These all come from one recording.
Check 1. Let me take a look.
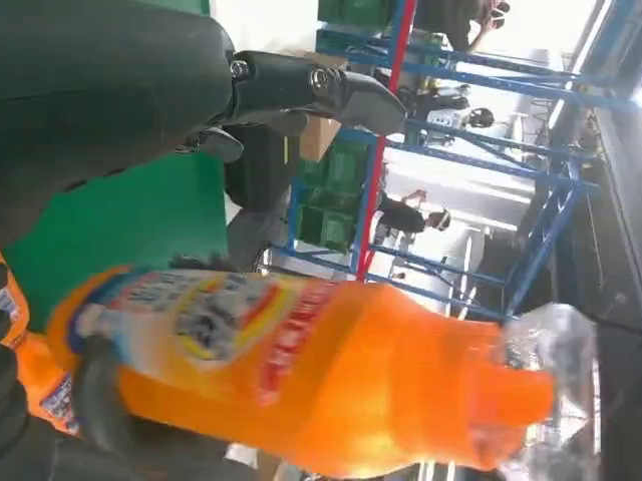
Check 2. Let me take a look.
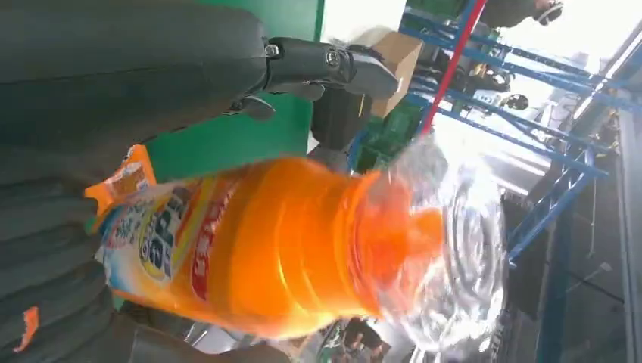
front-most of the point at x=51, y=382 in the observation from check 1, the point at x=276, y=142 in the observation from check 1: the point at x=51, y=382 in the observation from check 1
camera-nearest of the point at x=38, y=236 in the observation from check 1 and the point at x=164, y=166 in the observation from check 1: the point at x=38, y=236 in the observation from check 1
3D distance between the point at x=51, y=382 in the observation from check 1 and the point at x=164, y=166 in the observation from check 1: 14.4 inches
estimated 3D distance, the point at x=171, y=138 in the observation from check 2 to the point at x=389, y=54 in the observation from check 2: 30.1 inches
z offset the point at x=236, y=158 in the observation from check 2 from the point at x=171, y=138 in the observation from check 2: 6.8 inches
